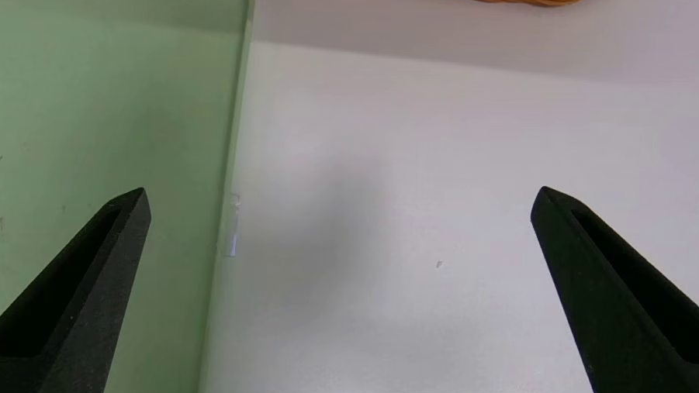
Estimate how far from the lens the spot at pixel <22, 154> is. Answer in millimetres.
Roughly 233 mm.
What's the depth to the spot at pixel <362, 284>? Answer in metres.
Roughly 0.24 m.
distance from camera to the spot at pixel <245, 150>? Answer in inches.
Roughly 10 in.
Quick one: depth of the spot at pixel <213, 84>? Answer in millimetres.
Roughly 256 mm.
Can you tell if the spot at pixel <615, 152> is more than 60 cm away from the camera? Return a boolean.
False
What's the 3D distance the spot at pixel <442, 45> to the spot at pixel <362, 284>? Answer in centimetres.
Roughly 14 cm.
